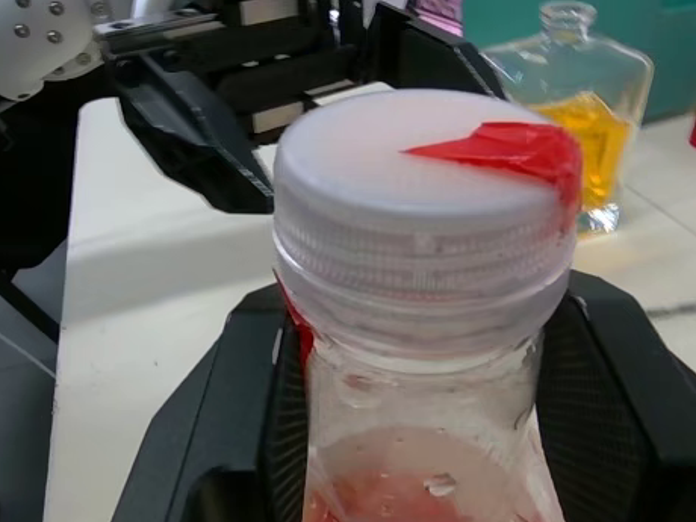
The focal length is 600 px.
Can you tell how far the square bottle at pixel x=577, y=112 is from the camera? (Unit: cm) The depth is 33.0 cm.
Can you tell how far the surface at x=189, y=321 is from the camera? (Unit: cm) The depth is 33.5 cm.
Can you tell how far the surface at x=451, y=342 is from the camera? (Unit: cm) The depth is 6.9 cm.
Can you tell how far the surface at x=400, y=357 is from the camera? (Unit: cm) The depth is 7.1 cm.
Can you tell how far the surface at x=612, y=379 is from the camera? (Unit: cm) The depth is 6.4 cm.
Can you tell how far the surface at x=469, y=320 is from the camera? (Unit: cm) The depth is 6.7 cm.
